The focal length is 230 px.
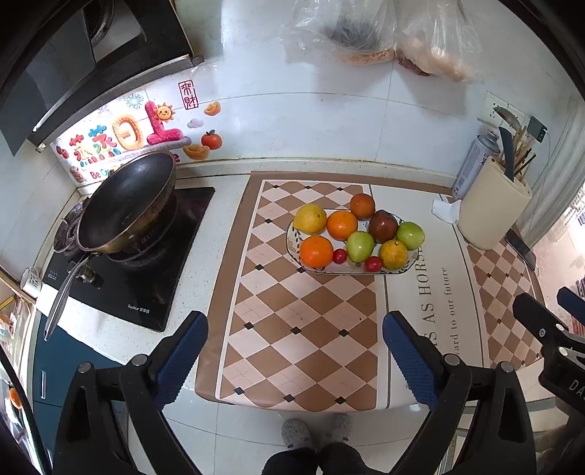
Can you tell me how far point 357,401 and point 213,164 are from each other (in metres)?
0.67

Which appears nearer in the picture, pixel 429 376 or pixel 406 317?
pixel 429 376

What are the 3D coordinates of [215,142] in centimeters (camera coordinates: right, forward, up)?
(-21.6, 54.1, 29.0)

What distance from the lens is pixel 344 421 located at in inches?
31.41

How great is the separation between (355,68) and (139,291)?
0.68m

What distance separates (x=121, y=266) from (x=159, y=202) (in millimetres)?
243

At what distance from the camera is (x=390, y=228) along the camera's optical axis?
41.2 centimetres

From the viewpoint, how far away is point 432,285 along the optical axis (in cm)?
40.1

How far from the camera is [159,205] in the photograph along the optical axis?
0.38 meters

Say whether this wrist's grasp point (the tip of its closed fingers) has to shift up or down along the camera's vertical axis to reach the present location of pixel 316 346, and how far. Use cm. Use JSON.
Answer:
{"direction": "down", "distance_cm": 13.4}

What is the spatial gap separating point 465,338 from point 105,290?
837 mm

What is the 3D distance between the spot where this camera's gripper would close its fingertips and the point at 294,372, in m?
0.26

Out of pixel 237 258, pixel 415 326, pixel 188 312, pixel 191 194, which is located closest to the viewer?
pixel 415 326

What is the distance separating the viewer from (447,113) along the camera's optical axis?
38.5 centimetres

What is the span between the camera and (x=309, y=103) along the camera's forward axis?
440 mm

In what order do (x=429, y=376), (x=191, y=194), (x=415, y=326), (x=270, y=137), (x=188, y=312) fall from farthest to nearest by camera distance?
(x=191, y=194), (x=270, y=137), (x=188, y=312), (x=415, y=326), (x=429, y=376)

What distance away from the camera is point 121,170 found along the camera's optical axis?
465mm

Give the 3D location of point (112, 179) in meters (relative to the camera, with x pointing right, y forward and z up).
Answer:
(-0.510, 0.453, 0.191)

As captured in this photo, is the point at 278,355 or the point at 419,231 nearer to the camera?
the point at 278,355

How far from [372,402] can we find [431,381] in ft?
1.04

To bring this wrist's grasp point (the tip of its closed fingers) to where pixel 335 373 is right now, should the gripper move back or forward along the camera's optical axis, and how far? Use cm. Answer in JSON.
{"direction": "forward", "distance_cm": 19.5}

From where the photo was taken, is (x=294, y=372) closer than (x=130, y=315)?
Yes

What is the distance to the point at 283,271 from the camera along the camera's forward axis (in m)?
0.44

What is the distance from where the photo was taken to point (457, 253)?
438 mm

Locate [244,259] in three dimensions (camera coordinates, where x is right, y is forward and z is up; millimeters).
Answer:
(-103, 457, -24)

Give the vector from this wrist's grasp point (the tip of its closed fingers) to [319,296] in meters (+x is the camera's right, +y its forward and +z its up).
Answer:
(0.047, 0.275, -0.055)

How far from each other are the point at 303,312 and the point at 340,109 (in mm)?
451
